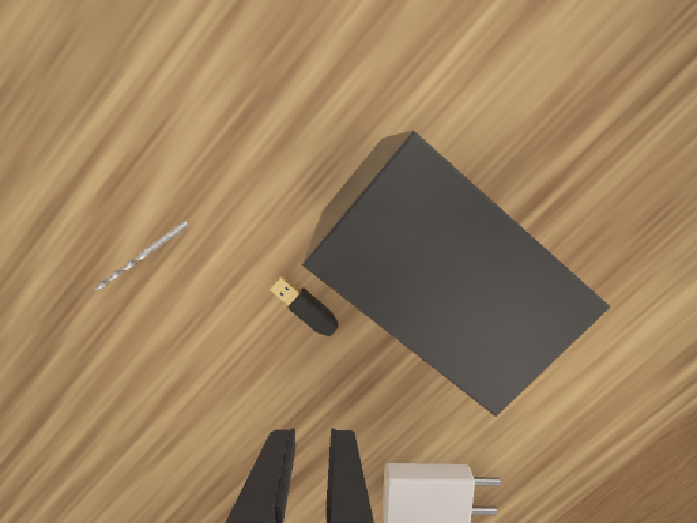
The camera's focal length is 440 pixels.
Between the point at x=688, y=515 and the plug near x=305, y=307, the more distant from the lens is the point at x=688, y=515.
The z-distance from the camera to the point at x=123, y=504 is 25 centimeters.
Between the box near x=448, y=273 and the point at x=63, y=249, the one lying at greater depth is the point at x=63, y=249.
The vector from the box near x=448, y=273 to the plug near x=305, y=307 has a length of 10 centimeters.
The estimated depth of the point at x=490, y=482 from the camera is 23 centimeters.
